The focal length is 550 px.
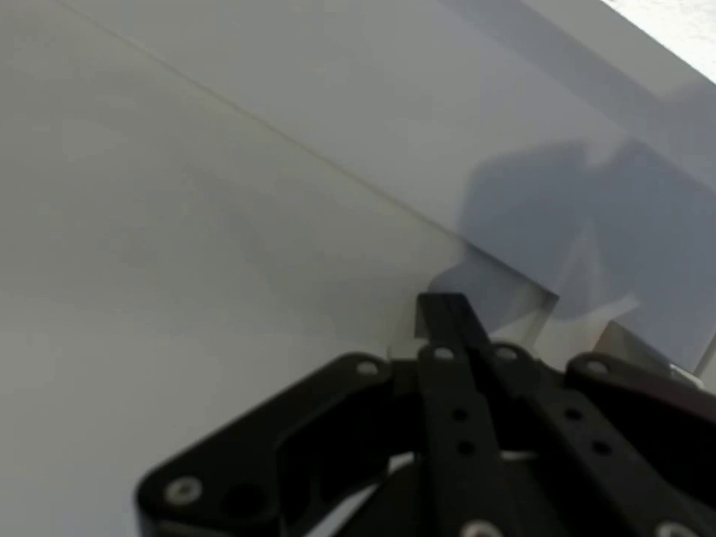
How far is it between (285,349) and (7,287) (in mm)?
82

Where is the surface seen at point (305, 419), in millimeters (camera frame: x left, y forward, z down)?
(10, 101, 28)

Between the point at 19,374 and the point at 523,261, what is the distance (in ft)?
0.52

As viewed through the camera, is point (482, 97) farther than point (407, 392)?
Yes

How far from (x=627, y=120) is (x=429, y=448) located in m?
0.14

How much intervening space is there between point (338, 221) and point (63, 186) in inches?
3.12

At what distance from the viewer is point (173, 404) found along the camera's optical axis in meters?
0.17

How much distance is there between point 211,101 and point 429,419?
0.11m

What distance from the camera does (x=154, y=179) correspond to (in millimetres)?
157

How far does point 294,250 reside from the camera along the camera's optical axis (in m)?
0.17

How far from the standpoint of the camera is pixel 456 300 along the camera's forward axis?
0.530 feet

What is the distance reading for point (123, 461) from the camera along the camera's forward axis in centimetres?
16.7

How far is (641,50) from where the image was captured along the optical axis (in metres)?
0.17

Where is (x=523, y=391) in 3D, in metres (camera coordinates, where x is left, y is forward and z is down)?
(-0.032, 0.108, 0.024)

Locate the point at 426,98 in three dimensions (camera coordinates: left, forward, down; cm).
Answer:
(-2.0, 16.5, -5.1)

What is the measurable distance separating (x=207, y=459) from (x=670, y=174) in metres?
0.17

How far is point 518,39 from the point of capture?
0.17 metres

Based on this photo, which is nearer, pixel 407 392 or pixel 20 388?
pixel 407 392

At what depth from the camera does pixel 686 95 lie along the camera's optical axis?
176 millimetres

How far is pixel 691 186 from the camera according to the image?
18.2cm

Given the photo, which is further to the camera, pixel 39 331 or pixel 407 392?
pixel 39 331
